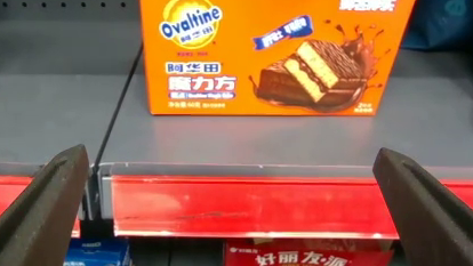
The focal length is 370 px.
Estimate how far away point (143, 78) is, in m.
0.334
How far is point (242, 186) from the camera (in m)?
0.233
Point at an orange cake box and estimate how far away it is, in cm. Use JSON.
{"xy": [273, 37], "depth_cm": 24.3}
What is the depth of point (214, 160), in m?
0.242
